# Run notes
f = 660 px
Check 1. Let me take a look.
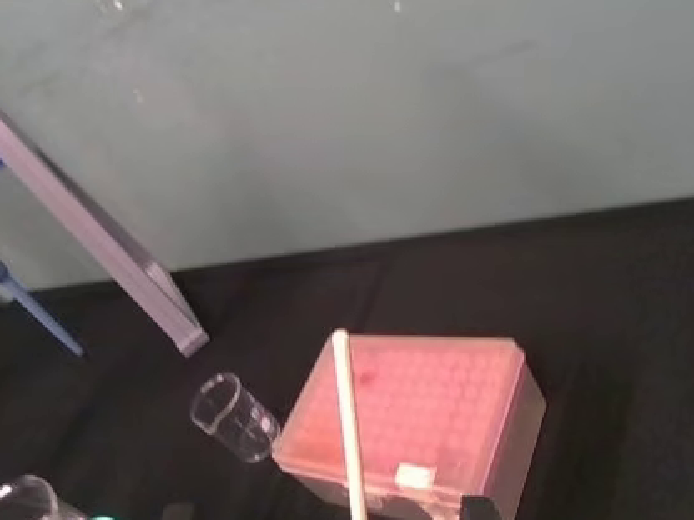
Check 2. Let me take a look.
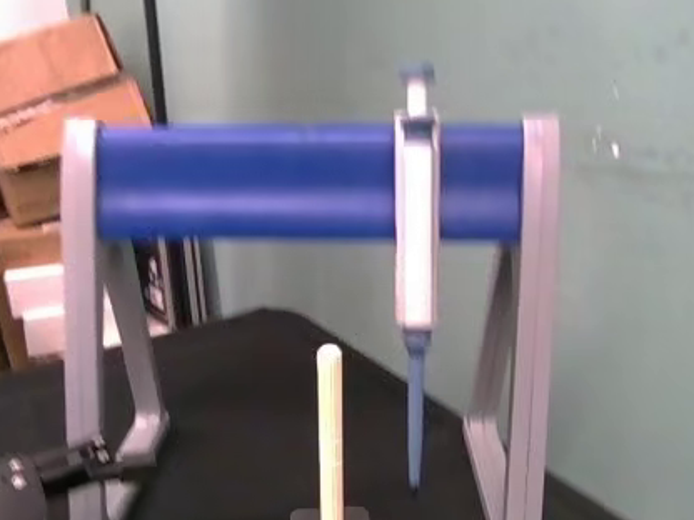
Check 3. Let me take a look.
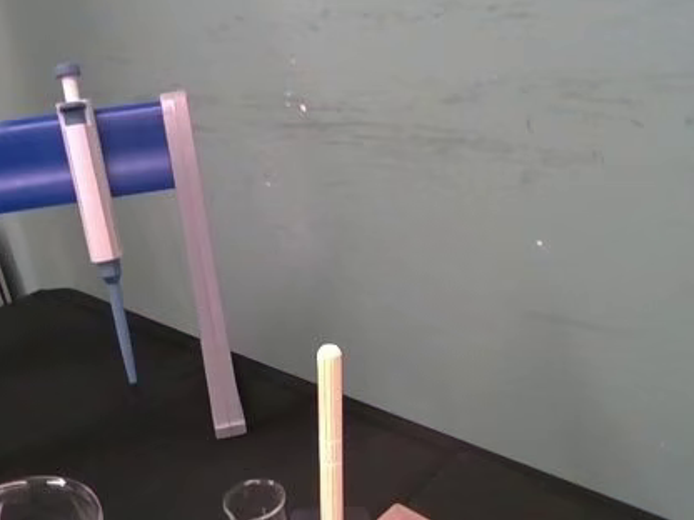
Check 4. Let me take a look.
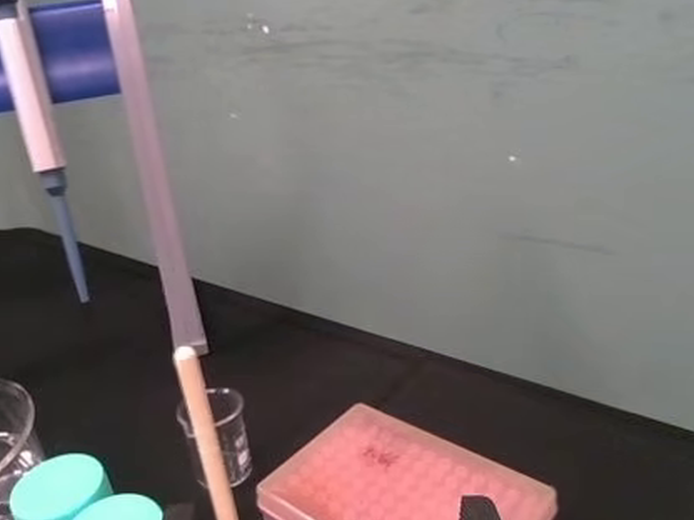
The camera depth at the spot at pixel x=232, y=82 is 35.0 inches.
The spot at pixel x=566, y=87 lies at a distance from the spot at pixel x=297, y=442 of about 16.9 inches.
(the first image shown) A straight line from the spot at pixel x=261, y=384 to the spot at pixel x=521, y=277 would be 7.8 inches long.
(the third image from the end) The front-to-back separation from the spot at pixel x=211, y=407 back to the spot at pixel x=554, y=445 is 11.0 inches.
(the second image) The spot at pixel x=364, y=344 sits 46.5 inches from the camera.
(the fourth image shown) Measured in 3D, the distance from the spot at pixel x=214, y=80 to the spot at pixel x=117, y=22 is 17.7 inches.
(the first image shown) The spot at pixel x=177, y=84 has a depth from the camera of 33.5 inches.
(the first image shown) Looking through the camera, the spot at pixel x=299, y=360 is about 18.7 inches away.
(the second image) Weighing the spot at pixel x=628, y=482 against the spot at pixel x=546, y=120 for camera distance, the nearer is the spot at pixel x=546, y=120.
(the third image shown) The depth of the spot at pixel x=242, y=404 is 23.2 inches.
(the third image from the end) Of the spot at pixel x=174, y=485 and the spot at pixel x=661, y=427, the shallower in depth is the spot at pixel x=174, y=485.
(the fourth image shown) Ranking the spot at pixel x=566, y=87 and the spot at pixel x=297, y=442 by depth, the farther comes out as the spot at pixel x=566, y=87.
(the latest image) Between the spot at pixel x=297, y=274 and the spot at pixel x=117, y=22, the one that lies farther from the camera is the spot at pixel x=297, y=274.
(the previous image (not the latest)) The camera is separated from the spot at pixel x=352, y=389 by 39.3 inches.
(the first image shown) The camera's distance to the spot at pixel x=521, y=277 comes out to 16.6 inches.
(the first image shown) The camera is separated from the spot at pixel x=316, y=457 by 12.9 inches.
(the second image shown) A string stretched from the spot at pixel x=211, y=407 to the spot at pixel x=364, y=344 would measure 23.9 inches.
